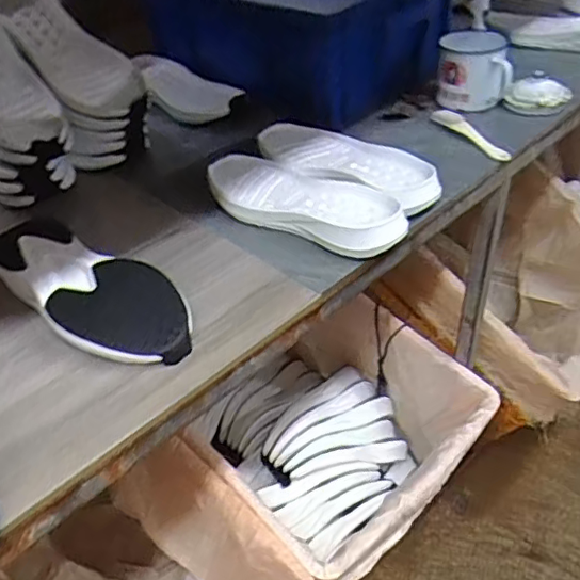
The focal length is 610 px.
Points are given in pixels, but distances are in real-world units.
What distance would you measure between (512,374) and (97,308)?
859mm

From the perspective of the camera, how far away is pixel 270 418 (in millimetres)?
1367

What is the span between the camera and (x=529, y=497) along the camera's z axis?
1.50 metres

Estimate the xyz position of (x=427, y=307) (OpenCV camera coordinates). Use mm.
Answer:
(286, 37, 1276)

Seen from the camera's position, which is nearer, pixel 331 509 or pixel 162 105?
pixel 162 105

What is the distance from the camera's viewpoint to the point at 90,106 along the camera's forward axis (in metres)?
0.84

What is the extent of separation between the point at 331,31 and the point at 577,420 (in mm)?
1283

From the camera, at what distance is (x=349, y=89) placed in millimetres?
917

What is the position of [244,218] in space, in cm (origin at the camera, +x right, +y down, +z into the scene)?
(-5.6, -8.9, 75.8)

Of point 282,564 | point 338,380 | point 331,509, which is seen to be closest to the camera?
point 282,564

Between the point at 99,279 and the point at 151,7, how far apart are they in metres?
0.62

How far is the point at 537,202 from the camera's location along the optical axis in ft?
4.56

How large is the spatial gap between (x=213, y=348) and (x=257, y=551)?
1.468 feet

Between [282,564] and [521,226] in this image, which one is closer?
[282,564]

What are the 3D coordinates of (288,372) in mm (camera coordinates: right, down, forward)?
(-4, 199, 1469)

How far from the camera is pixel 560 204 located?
141.6 cm

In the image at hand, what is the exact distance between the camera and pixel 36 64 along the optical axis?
84.3 cm

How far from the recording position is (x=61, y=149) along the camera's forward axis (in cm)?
75.9

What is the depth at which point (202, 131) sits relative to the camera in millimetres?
938

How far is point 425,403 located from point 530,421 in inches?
8.10

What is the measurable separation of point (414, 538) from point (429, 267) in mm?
672

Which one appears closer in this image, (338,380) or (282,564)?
(282,564)

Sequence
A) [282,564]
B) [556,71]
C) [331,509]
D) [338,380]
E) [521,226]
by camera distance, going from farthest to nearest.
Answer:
1. [521,226]
2. [338,380]
3. [331,509]
4. [556,71]
5. [282,564]
